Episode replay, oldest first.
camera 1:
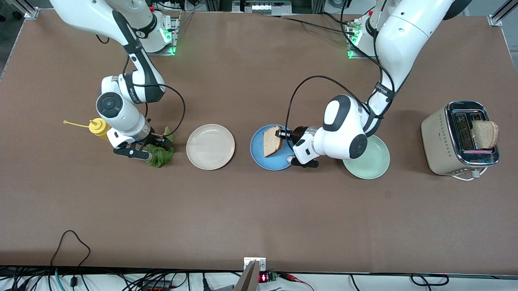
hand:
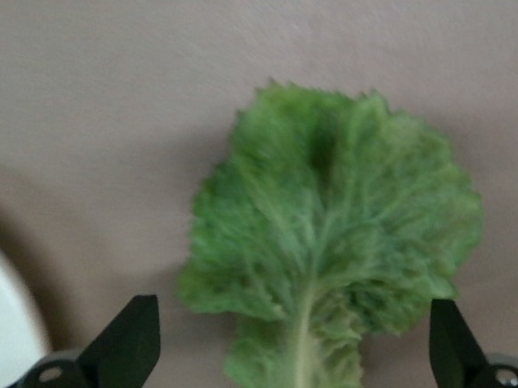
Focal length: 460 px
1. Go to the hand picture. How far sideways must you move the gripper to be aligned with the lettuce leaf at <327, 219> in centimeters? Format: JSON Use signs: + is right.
{"right_cm": 1.1}
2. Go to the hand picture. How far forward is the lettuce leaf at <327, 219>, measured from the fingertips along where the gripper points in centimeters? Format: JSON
{"estimate_cm": 2.9}
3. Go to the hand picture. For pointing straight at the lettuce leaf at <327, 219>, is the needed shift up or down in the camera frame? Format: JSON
{"estimate": "up"}
